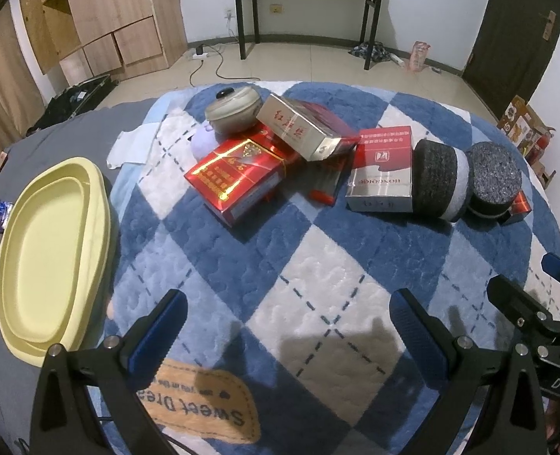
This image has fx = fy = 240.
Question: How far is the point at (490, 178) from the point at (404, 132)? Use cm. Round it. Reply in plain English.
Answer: Roughly 9 cm.

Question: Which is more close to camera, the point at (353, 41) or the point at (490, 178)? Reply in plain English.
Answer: That's the point at (490, 178).

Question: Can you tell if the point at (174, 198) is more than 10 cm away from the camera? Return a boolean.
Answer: true

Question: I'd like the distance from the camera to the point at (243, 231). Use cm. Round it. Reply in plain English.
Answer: 20 cm from the camera.

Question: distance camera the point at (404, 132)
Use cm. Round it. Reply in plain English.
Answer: Around 19 cm.

